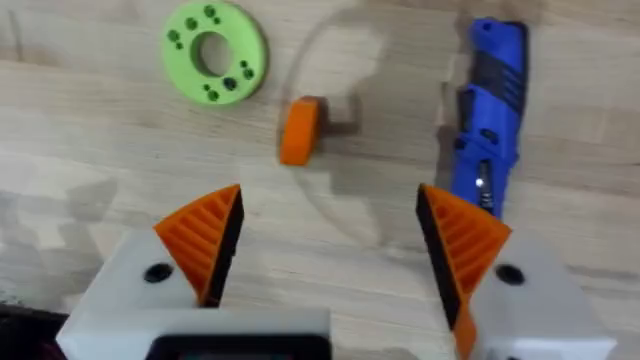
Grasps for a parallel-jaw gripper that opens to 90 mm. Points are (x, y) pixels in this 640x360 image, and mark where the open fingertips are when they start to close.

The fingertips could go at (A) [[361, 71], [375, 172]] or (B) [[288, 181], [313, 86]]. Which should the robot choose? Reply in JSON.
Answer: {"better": "B", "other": "misses"}

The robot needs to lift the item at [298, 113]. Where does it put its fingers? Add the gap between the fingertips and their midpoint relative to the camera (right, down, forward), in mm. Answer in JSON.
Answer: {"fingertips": [[273, 128], [326, 132]], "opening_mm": 42, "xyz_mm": [-19, -35, 288]}

